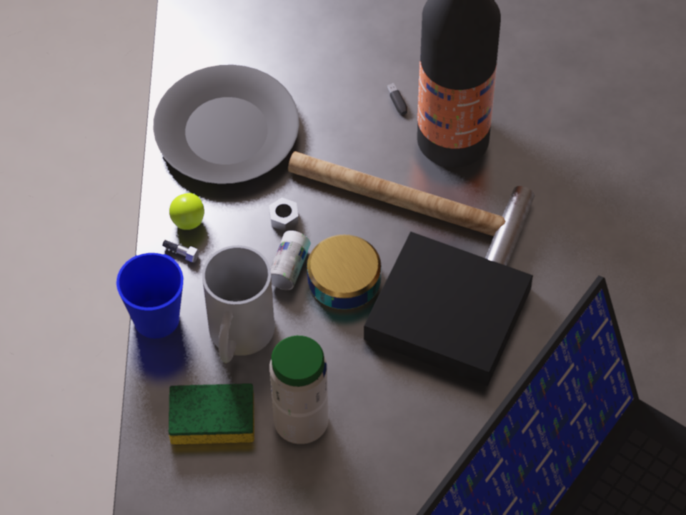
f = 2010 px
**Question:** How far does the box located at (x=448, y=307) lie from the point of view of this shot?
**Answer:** Roughly 7.4 ft

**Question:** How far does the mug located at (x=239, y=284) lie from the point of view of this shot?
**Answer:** Roughly 7.5 ft

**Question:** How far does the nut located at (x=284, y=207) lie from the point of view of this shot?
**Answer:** Roughly 7.8 ft

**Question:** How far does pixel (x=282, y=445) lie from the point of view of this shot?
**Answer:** Roughly 7.3 ft

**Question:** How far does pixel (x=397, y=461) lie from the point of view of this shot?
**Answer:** Roughly 7.2 ft

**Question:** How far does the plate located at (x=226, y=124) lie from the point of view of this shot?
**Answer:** Roughly 8.0 ft

